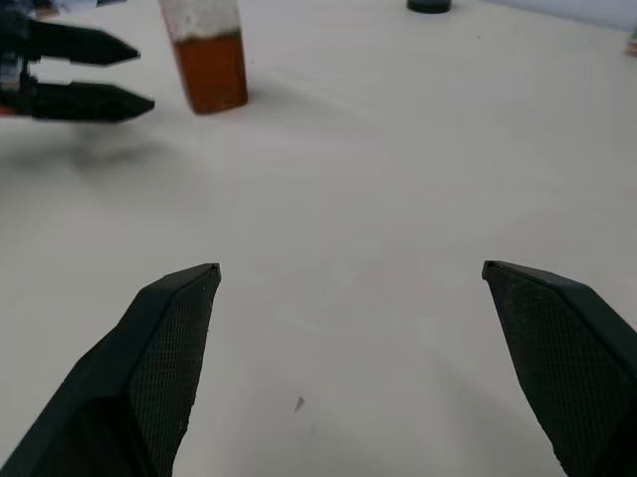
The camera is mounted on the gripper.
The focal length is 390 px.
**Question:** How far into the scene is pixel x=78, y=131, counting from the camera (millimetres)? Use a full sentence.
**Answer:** The estimated depth of pixel x=78, y=131 from the camera is 338 mm.

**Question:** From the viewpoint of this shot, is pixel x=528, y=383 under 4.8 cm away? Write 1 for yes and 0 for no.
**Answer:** 0

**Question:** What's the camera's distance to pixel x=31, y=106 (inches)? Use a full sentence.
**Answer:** The distance between the lens and pixel x=31, y=106 is 10.3 in.

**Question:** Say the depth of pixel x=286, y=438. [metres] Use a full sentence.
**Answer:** Pixel x=286, y=438 sits 0.145 m from the camera.

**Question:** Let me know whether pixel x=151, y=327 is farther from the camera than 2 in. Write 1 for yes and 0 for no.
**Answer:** 1

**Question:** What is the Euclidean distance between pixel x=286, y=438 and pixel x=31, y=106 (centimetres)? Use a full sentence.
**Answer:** A straight line from pixel x=286, y=438 to pixel x=31, y=106 would be 27.2 cm long.

